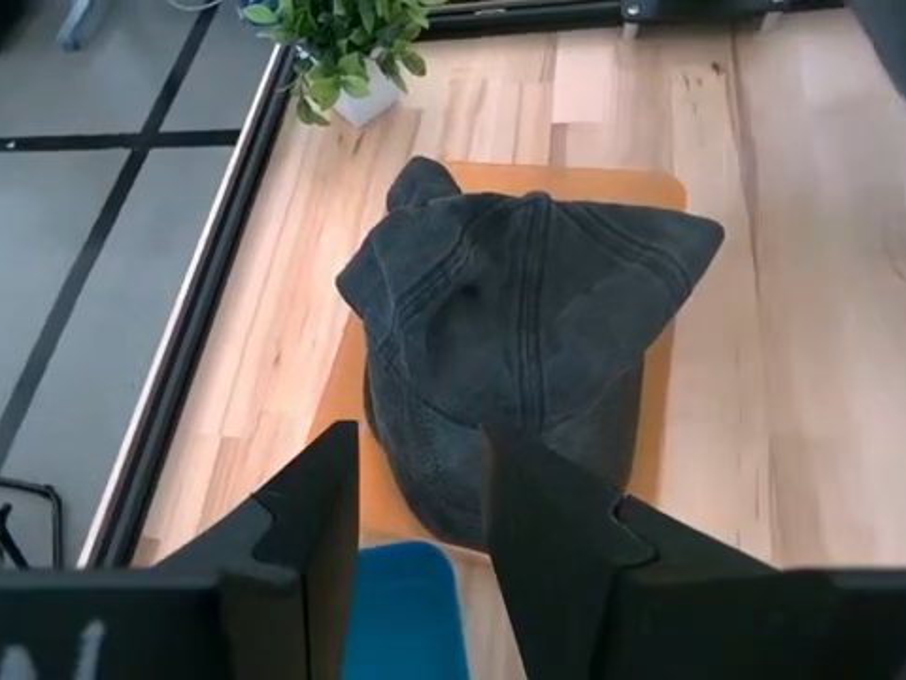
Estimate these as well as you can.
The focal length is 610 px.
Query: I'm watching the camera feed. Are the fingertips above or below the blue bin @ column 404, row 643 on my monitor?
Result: above
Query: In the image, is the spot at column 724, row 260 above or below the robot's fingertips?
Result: above
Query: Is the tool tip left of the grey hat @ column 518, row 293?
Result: yes
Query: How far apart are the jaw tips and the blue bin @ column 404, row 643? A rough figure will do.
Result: roughly 11 inches
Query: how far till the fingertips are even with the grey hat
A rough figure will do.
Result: roughly 8 inches
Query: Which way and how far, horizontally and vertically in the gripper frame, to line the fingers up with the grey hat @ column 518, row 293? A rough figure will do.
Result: 3 inches to the right, then 1 inch down
